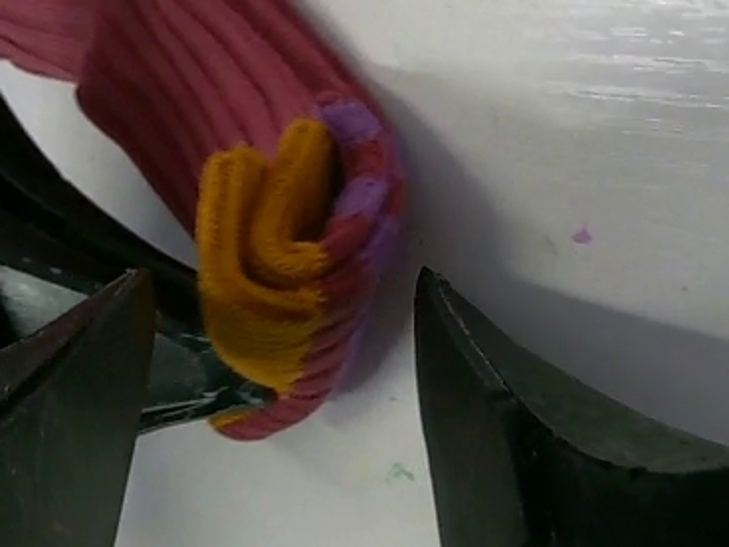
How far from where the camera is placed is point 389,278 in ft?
0.55

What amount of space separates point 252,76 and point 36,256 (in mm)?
63

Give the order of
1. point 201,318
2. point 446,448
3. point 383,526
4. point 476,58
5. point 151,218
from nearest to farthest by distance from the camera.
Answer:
1. point 446,448
2. point 476,58
3. point 201,318
4. point 383,526
5. point 151,218

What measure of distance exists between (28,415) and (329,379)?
0.290 ft

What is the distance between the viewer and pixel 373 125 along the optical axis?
5.84 inches

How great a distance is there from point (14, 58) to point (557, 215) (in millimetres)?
218

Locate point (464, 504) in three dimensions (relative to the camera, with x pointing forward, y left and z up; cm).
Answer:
(10.0, -1.2, -2.8)

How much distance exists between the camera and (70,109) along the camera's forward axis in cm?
29.2

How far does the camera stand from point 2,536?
0.256 ft

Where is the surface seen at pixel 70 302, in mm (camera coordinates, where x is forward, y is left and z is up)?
(173, 67, -7)

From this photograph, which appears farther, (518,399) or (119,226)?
(119,226)

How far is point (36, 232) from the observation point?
177 mm

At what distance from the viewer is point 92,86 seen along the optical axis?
21.3 cm

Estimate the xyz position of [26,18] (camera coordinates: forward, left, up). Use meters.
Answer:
(0.246, 0.113, 0.085)

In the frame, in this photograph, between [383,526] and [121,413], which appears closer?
[121,413]

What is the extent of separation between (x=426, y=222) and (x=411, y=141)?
0.02 meters

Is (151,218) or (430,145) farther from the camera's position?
(151,218)

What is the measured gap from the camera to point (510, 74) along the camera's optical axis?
0.13m

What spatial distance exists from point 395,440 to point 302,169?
70 mm

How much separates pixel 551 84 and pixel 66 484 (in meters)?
0.09

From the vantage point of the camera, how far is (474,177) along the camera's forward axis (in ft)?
0.47

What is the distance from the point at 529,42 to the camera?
12.4cm

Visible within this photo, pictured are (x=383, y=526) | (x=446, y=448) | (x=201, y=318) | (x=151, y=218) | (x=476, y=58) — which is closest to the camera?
(x=446, y=448)
